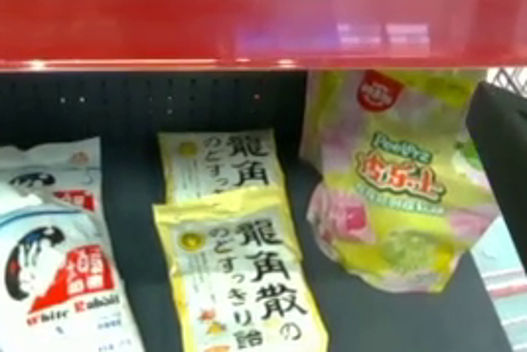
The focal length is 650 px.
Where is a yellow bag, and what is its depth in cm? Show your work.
Location: (249, 319)
Opposite edges: (174, 300), (303, 273)
Size in the image = √((303 − 174)² + (300 − 273)²) = 132 px
Physical size ≈ 11.5 cm
Distance from the camera = focal length × physical size ÷ size in the image = 650 × 11.5 ÷ 132 = 56.6 cm
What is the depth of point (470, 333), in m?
0.56
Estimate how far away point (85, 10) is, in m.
0.25
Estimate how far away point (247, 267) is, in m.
0.56
